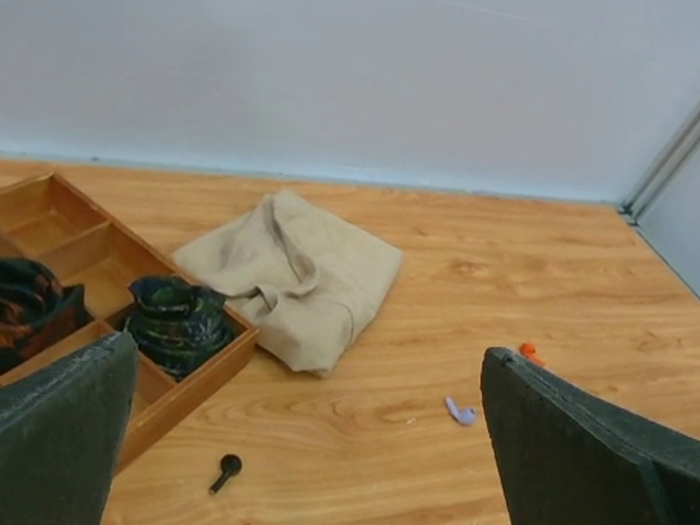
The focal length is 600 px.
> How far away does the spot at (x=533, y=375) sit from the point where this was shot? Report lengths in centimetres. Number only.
12.1
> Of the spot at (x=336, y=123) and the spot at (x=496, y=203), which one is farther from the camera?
spot at (x=496, y=203)
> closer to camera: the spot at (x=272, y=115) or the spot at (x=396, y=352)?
spot at (x=396, y=352)
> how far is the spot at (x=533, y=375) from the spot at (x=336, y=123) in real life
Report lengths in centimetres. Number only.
67.0
